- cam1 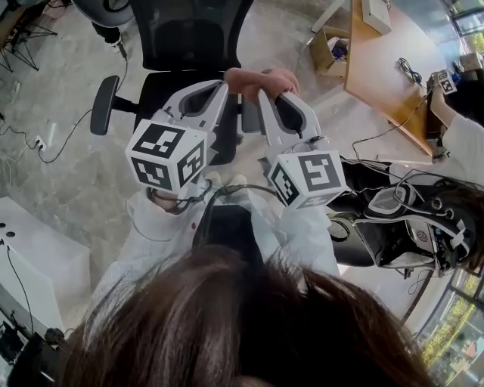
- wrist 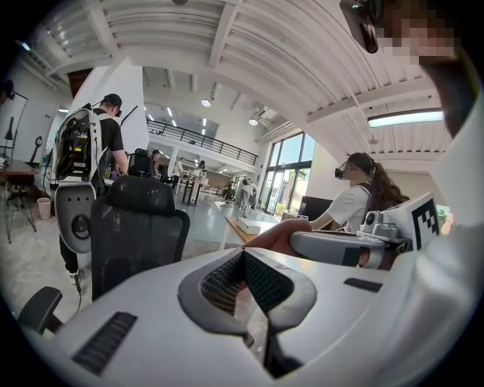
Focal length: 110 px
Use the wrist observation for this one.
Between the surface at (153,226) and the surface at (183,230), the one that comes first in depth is the surface at (153,226).
